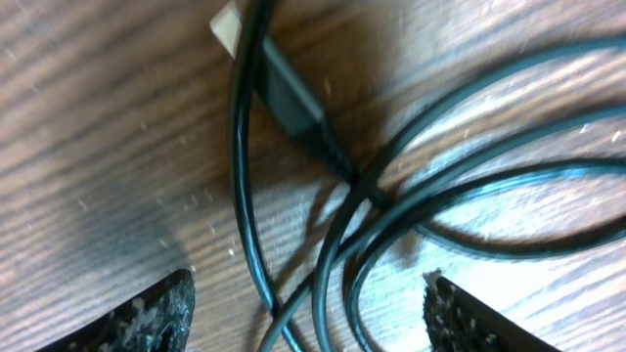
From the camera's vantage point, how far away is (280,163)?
83 millimetres

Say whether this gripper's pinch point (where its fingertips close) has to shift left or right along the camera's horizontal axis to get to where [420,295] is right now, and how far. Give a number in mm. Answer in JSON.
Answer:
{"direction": "right", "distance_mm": 38}

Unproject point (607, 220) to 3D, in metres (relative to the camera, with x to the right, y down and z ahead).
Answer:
(0.093, 0.014, 0.099)

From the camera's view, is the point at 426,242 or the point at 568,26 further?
the point at 426,242

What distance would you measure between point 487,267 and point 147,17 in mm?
120

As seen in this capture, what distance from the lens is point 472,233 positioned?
0.098m

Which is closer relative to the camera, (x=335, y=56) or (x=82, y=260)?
(x=335, y=56)

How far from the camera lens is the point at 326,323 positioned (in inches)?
4.30

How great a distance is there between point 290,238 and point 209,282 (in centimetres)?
3.1

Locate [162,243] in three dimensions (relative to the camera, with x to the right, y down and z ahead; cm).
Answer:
(-4.4, 2.0, 9.3)

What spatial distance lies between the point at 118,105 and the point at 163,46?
0.018 m

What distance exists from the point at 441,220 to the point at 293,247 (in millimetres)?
45

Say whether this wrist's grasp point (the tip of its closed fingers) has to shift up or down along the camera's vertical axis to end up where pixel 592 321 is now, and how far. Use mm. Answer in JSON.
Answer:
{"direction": "down", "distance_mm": 23}

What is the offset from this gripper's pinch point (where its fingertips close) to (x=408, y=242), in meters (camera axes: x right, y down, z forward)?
(0.030, -0.013, 0.003)

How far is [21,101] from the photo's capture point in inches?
2.79

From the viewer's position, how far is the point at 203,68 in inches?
2.76

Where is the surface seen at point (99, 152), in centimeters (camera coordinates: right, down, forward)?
(-5.3, -0.6, 7.8)

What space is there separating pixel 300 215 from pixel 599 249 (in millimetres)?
102

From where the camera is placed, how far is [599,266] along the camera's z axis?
4.31 inches

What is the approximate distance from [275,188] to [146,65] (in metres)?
0.042

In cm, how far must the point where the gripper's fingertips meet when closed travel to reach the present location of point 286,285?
1.2

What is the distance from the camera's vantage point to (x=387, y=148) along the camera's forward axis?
8.2 centimetres

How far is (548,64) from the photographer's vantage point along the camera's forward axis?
0.074 metres

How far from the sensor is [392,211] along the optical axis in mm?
91

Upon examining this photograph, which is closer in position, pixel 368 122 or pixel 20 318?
pixel 368 122
